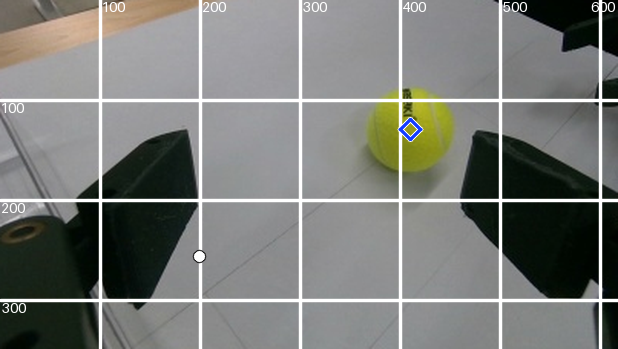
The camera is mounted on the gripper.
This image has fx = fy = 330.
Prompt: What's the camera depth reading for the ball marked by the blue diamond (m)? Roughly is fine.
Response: 0.24

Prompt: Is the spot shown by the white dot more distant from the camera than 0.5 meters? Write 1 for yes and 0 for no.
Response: 0

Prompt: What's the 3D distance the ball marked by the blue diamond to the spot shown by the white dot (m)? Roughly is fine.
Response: 0.17

